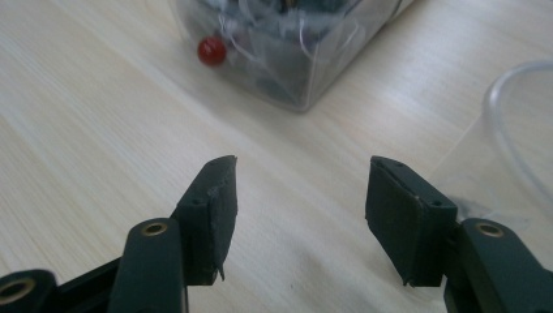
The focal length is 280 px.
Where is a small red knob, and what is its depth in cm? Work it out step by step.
Pixel: (211, 50)
Edge pixels: (197, 51), (226, 51)
Apparent size = 226 - 197 = 29 px
Physical size ≈ 1.7 cm
Depth = focal length · physical size / apparent size = 280 · 1.7 / 29 = 16.4 cm
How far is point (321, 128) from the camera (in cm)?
18.7
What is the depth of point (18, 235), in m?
0.137
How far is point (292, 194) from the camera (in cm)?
16.1
